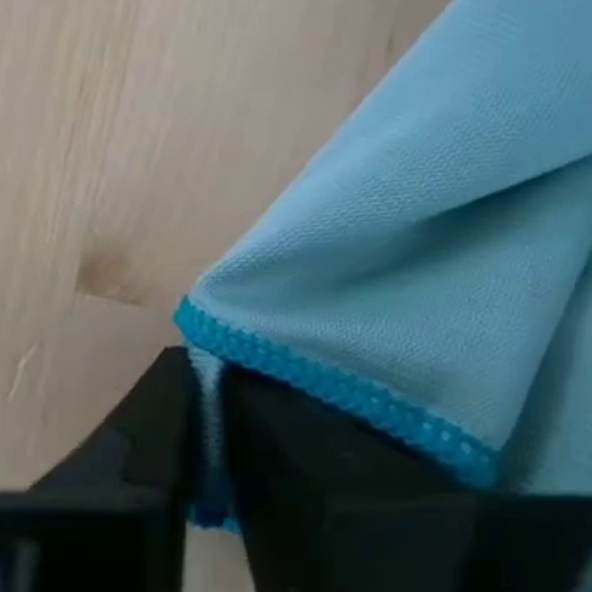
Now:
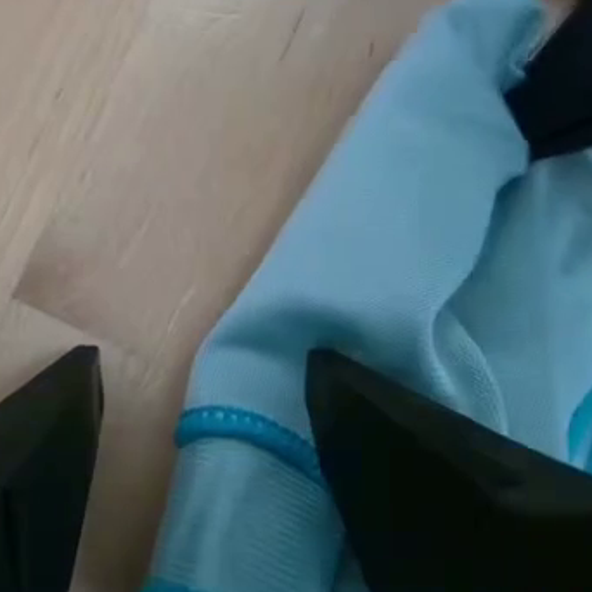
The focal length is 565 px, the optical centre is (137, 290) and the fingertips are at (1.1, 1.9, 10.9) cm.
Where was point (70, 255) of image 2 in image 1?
[120, 241]
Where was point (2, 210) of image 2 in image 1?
[56, 219]
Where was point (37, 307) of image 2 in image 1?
[96, 294]
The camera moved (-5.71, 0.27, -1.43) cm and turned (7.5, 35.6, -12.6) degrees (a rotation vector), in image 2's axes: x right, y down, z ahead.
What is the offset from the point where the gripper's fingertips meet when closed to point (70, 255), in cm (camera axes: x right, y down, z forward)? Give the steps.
Same point in image 1: (120, 241)
Lens distortion: small
Without the rotation = (120, 241) rotated by (-7.5, -35.6, 12.6) degrees = (-283, 265)
Shift in x = -283 - 70 = -353 px
Pixels from centre = -283 - 137 = -420 px
Depth = (focal length * move right - pixels from centre * move ahead) / shift = (565 * (-5.71) - (-420) * (-1.43)) / (-353) = (-3226.15 - 600.6) / (-353) = -3826.75 / (-353) = 10.8 cm
Right of the camera = (x - centre x) * depth / focal length = (70 - 137) * 10.8 / 565 = -1.3 cm
Down from the camera = (y - centre y) * depth / focal length = (255 - 290) * 10.8 / 565 = -0.7 cm
From the fingertips = (right, down, depth) - fingertips = (-1.3, -0.7, 10.8) - (1.1, 1.9, 10.9) = (-2.4, -2.6, -0.1) cm
Would the fingertips close on that exact spot? no
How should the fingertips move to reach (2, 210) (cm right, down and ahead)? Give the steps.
Same point in image 1: (56, 219)
Lens distortion: small
Without the rotation = (56, 219) rotated by (-7.5, -35.6, 12.6) degrees = (-378, 214)
Shift in x = -378 - 2 = -380 px
Pixels from centre = -378 - 137 = -515 px
Depth = (focal length * move right - pixels from centre * move ahead) / shift = (565 * (-5.71) - (-515) * (-1.43)) / (-380) = (-3226.15 - 736.45) / (-380) = -3962.6 / (-380) = 10.4 cm
Right of the camera = (x - centre x) * depth / focal length = (2 - 137) * 10.4 / 565 = -2.5 cm
Down from the camera = (y - centre y) * depth / focal length = (210 - 290) * 10.4 / 565 = -1.5 cm
From the fingertips = (right, down, depth) - fingertips = (-2.5, -1.5, 10.4) - (1.1, 1.9, 10.9) = (-3.6, -3.4, -0.5) cm
Would the fingertips close on that exact spot? no
